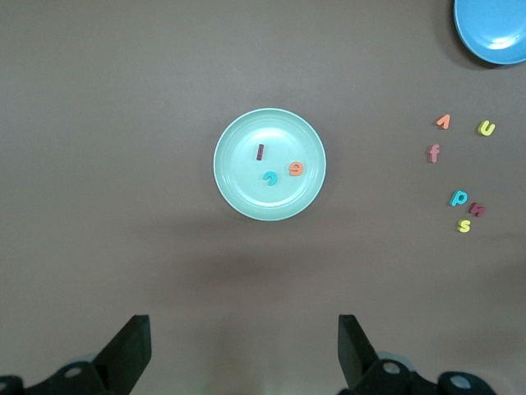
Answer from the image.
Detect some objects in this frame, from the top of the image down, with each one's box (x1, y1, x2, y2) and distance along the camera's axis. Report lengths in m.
- blue plate: [454, 0, 526, 64], 0.559 m
- blue plate: [214, 109, 326, 221], 0.578 m
- yellow letter: [478, 120, 496, 137], 0.587 m
- pink letter: [429, 144, 440, 163], 0.587 m
- orange letter: [288, 161, 303, 176], 0.578 m
- yellow letter: [458, 220, 471, 233], 0.617 m

